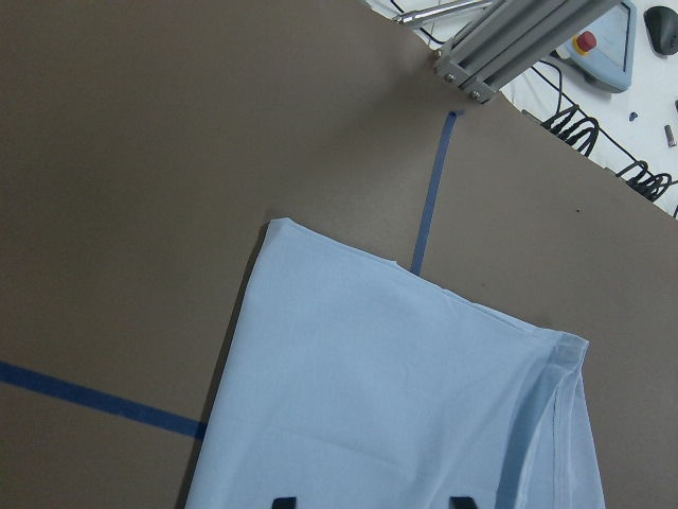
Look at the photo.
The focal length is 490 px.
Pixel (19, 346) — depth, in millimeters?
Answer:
About 277 millimeters
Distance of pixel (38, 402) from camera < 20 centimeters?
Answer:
No
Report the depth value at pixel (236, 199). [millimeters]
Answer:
About 360 millimeters
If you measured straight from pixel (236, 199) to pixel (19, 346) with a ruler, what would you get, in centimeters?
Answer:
About 16.3 centimeters
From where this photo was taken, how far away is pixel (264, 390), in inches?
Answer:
About 13.1 inches
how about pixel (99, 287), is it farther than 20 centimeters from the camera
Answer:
Yes
